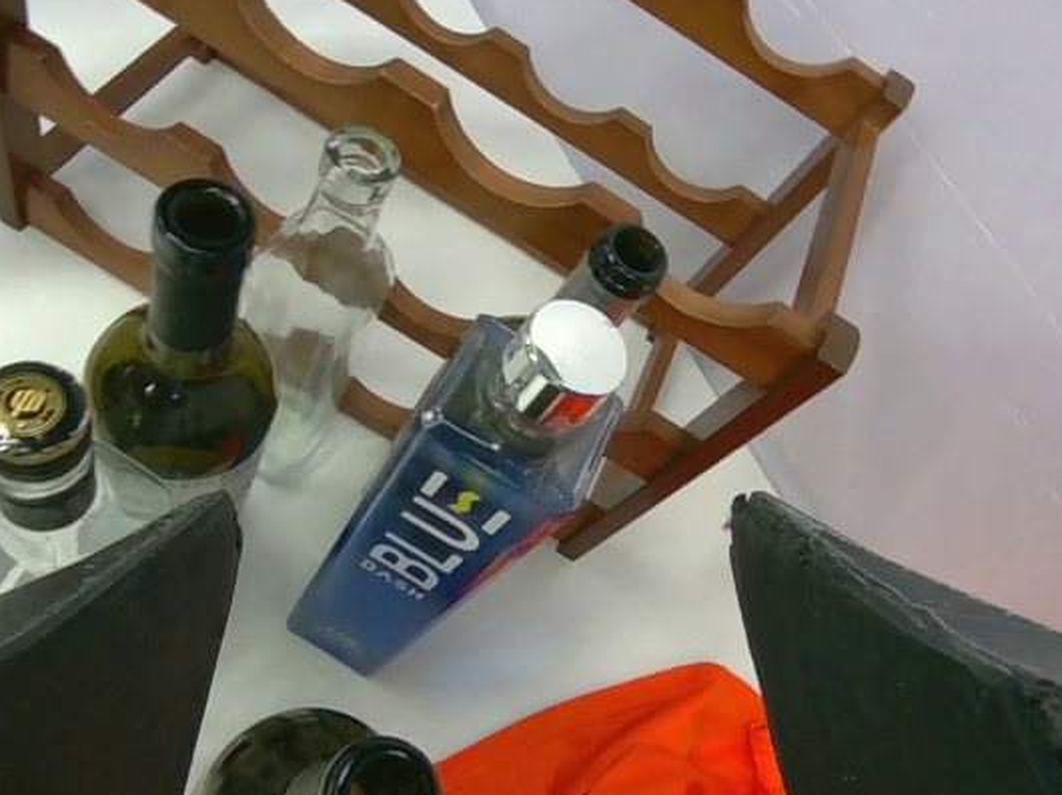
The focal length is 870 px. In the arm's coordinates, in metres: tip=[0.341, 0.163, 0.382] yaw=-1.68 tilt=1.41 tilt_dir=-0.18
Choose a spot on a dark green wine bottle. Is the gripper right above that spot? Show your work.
Dark green wine bottle: pixel (179, 363)
Spot straight below the gripper: (285, 708)
Error right in the image ≈ -0.057 m
Error up in the image ≈ 0.105 m
Image right, in the arm's axes = (cos(yaw), sin(yaw)) = (cos(-1.68), sin(-1.68)) = (-0.109, -0.994)
Image up, in the arm's axes = (-sin(yaw), cos(yaw)) = (0.994, -0.109)
Move = error right × image right + error up × image up = -0.057 × (-0.109, -0.994) + 0.105 × (0.994, -0.109) = (0.111, 0.045) m
Target = tip + move = (0.341, 0.163) + (0.111, 0.045) = (0.452, 0.208) m
Distance to move = √(0.111² + 0.045²) = 0.120 m
Lined up (within 0.02 m)? 0.120 ≥ 0.02, so no
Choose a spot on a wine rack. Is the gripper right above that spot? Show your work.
Wine rack: pixel (786, 343)
Spot straight below the gripper: (285, 708)
Error right in the image ≈ 0.181 m
Error up in the image ≈ 0.147 m
Image right, in the arm's axes = (cos(yaw), sin(yaw)) = (cos(-1.68), sin(-1.68)) = (-0.109, -0.994)
Image up, in the arm's axes = (-sin(yaw), cos(yaw)) = (0.994, -0.109)
Move = error right × image right + error up × image up = 0.181 × (-0.109, -0.994) + 0.147 × (0.994, -0.109) = (0.126, -0.196) m
Target = tip + move = (0.341, 0.163) + (0.126, -0.196) = (0.467, -0.033) m
Distance to move = √(0.126² + (-0.196)²) = 0.233 m
Lined up (within 0.02 m)? 0.233 ≥ 0.02, so no
